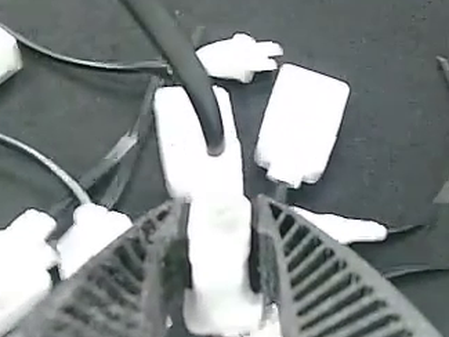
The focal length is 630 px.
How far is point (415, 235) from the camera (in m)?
0.282
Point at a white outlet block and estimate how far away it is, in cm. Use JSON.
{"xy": [300, 124], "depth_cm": 28.1}
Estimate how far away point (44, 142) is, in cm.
27.8
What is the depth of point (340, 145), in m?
0.301
